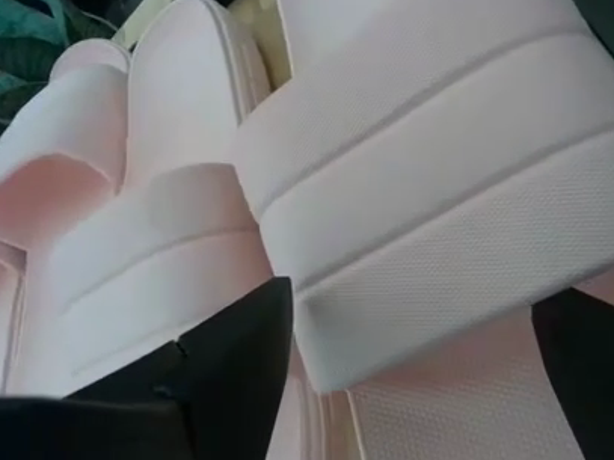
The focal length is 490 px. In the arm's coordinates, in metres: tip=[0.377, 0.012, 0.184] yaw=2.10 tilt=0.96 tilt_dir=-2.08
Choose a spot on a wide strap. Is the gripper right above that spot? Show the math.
Wide strap: at (472, 216)
Spot straight below the gripper: (416, 305)
Offset right in the picture: about 0.018 m
Offset up in the picture: about 0.015 m
Picture right, in the arm's axes = (cos(yaw), sin(yaw)) = (cos(2.10), sin(2.10)) = (-0.505, 0.863)
Picture up, in the arm's axes = (-sin(yaw), cos(yaw)) = (-0.863, -0.505)
Move = offset right * picture right + offset up * picture up = 0.018 * (-0.505, 0.863) + 0.015 * (-0.863, -0.505) = (-0.022, 0.008) m
Goal = tip + move = (0.377, 0.012) + (-0.022, 0.008) = (0.355, 0.020) m
Distance to move = sqrt((-0.022)^2 + 0.008^2) = 0.023 m
Lined up (within 0.02 m)? 0.023 >= 0.02, so no
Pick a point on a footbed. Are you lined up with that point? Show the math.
Footbed: at (459, 395)
Spot straight below the gripper: (416, 305)
Offset right in the picture: about -0.003 m
Offset up in the picture: about -0.017 m
Picture right, in the arm's axes = (cos(yaw), sin(yaw)) = (cos(2.10), sin(2.10)) = (-0.505, 0.863)
Picture up, in the arm's axes = (-sin(yaw), cos(yaw)) = (-0.863, -0.505)
Move = offset right * picture right + offset up * picture up = -0.003 * (-0.505, 0.863) + (-0.017) * (-0.863, -0.505) = (0.016, 0.006) m
Goal = tip + move = (0.377, 0.012) + (0.016, 0.006) = (0.393, 0.018) m
Distance to move = sqrt(0.016^2 + 0.006^2) = 0.017 m
Lined up (within 0.02 m)? 0.017 < 0.02, so yes
